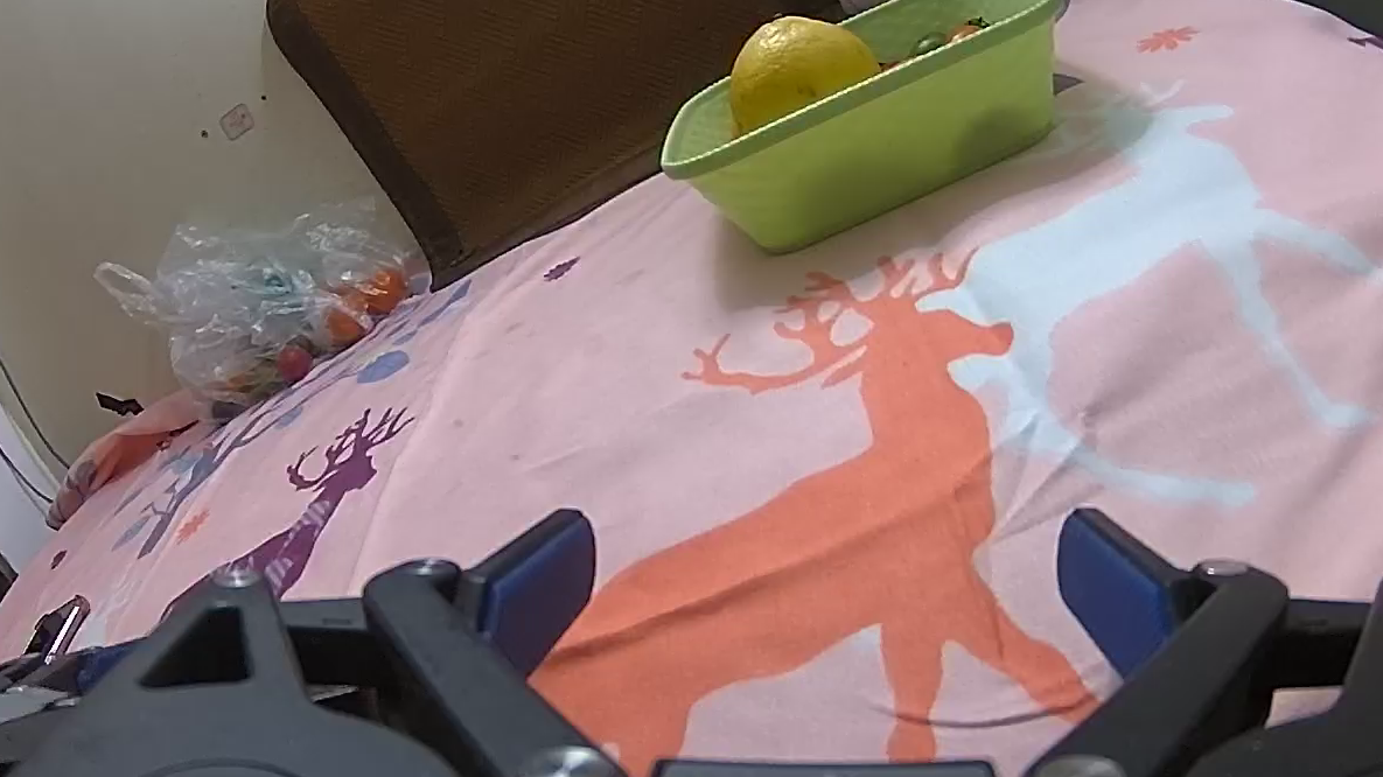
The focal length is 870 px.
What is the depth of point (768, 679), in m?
0.185
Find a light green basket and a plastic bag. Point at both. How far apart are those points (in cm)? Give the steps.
Light green basket: pixel (962, 107), depth ≈ 32.2 cm
Plastic bag: pixel (249, 308), depth ≈ 61.2 cm
Gap in the image plane ≈ 53.4 cm
Depth gap = 61.2 - 32.2 = 29.0 cm
Straight-line distance = √(gap in the image plane² + depth gap²) = √(53.4² + 29.0²) = 60.8 cm
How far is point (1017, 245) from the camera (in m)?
0.275
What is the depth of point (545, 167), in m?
0.663
